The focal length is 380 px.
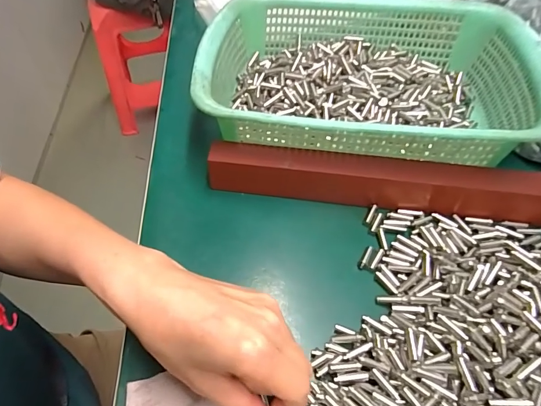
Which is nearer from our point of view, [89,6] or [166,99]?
[166,99]

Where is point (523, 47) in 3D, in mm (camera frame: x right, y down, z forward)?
(226, -139, 374)

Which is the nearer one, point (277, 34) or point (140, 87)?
point (277, 34)

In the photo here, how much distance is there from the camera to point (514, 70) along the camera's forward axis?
379 mm

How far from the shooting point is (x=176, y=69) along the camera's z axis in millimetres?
462

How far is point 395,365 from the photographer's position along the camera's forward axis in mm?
240

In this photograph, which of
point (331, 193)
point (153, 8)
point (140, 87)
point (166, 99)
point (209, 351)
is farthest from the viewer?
point (140, 87)

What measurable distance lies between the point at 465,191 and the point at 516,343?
0.14 metres

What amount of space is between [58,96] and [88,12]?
381 mm

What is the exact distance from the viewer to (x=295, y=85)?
0.38 metres

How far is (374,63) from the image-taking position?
0.43 m

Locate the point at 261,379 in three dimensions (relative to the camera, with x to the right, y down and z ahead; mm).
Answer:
(-5, 89, 185)

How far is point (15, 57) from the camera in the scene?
1.35m

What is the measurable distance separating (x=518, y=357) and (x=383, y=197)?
151 millimetres

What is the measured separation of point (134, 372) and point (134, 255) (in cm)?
8.2

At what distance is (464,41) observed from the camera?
43.6 centimetres

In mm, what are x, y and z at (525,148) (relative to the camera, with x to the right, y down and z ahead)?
(235, -49, 380)

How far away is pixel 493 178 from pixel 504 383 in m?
0.16

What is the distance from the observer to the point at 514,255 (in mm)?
299

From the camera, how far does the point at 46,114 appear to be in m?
1.48

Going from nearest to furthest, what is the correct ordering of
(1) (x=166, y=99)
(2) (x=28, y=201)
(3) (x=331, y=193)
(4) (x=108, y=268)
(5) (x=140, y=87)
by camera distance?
(4) (x=108, y=268) → (2) (x=28, y=201) → (3) (x=331, y=193) → (1) (x=166, y=99) → (5) (x=140, y=87)

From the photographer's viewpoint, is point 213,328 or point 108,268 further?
point 108,268

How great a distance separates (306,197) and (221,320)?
0.17 metres
